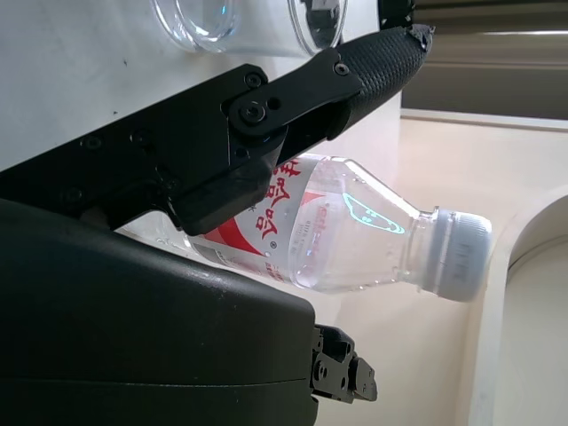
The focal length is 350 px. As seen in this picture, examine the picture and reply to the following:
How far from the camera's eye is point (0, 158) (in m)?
0.135

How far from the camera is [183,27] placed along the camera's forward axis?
0.195 meters

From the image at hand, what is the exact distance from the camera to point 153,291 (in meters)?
0.058

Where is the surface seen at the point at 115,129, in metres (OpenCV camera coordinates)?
(-0.035, -0.017, 0.069)

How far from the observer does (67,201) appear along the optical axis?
0.064 metres

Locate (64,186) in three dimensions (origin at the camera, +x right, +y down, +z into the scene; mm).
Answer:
(-42, -5, 64)

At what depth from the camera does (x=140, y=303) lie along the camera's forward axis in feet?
0.186

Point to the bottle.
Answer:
[355, 235]

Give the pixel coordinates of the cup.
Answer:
(244,22)

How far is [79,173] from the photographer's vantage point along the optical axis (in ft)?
0.215

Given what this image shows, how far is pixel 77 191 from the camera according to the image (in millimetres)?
65

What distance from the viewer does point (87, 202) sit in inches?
2.57
